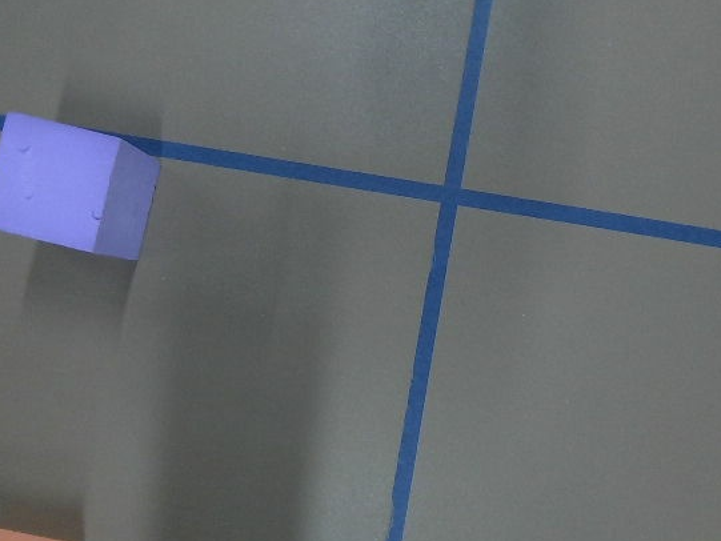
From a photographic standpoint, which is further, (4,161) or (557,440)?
(557,440)

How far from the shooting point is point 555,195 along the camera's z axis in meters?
0.369

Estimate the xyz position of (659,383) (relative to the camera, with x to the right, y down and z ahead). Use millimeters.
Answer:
(176, 66, 363)

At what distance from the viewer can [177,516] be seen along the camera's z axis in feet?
1.182

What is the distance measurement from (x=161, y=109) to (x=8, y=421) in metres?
0.209

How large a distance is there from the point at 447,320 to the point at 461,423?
61 millimetres

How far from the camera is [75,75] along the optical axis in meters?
0.374

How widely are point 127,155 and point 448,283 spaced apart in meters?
0.193

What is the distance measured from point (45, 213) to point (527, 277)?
0.873 feet

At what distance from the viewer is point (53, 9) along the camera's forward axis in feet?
1.234

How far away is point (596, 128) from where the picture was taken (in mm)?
371

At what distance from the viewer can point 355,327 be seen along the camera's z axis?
366mm

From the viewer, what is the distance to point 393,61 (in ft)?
1.225

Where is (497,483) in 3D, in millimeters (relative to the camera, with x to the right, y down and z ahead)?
(81, 125, 360)

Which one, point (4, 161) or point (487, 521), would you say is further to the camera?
point (487, 521)

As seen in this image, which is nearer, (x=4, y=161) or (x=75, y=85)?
(x=4, y=161)

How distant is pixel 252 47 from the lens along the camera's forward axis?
1.228 feet

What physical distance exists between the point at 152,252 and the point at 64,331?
0.232 ft

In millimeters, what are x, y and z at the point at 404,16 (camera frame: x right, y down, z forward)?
(27, -154, 375)

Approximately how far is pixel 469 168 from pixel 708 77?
15.3 cm

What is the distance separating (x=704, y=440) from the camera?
36.1cm
